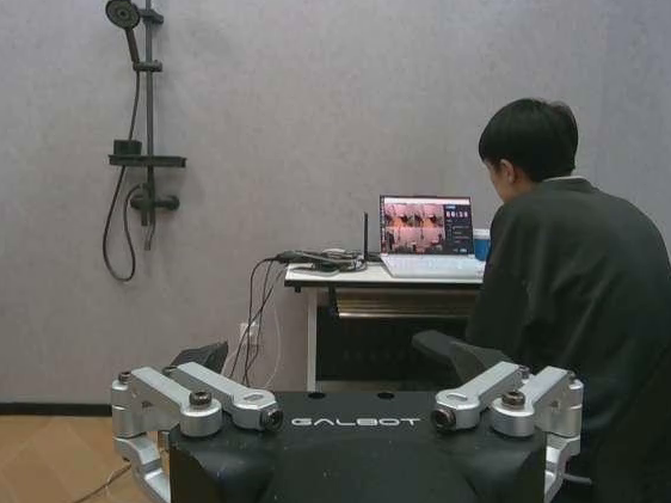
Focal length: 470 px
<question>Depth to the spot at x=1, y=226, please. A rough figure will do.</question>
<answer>1.9 metres</answer>
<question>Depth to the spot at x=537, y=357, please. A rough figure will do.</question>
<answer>0.9 metres</answer>
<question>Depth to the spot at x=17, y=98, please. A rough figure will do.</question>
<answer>1.8 metres</answer>
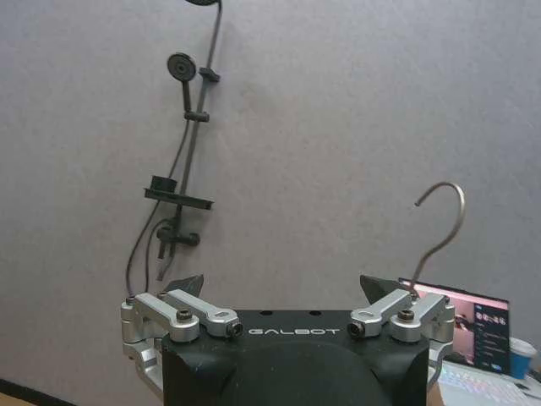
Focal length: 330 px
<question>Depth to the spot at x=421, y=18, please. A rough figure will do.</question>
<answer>1.3 metres</answer>
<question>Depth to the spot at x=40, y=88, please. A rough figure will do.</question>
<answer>1.7 metres</answer>
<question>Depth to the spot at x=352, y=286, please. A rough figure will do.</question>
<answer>1.3 metres</answer>
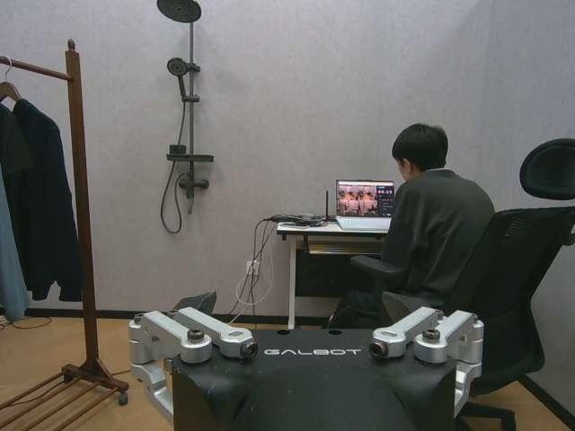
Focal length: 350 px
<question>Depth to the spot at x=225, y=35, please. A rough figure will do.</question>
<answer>2.2 metres</answer>
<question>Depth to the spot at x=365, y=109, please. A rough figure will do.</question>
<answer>2.2 metres</answer>
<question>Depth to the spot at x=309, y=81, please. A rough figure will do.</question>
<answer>2.2 metres</answer>
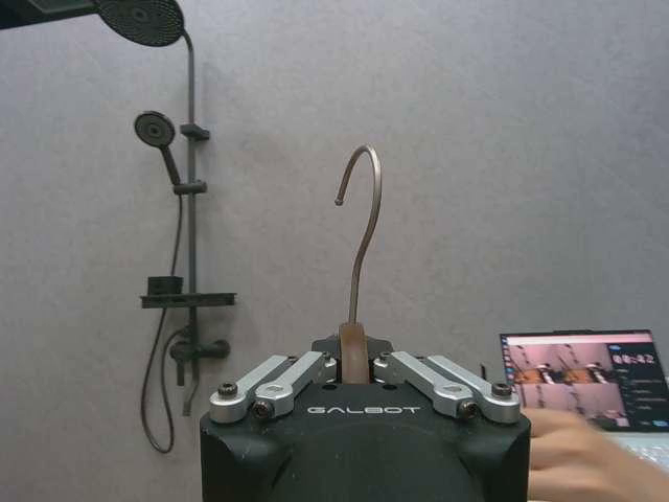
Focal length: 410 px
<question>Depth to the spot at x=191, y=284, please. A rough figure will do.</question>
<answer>1.3 metres</answer>
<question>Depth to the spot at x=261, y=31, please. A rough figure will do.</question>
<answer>1.4 metres</answer>
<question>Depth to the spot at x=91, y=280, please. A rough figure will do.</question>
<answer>1.5 metres</answer>
